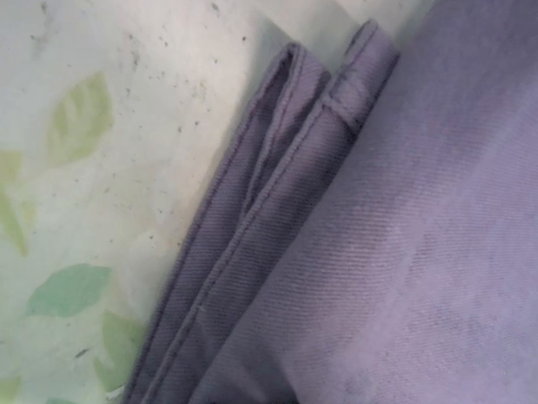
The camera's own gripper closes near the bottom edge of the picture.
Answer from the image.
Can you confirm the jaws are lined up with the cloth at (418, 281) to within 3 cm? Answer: no
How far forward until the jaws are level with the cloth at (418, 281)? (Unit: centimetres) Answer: 2.4 cm more.
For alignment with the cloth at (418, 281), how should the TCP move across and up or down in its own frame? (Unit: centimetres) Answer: Move 6.0 cm right and 2.9 cm up.
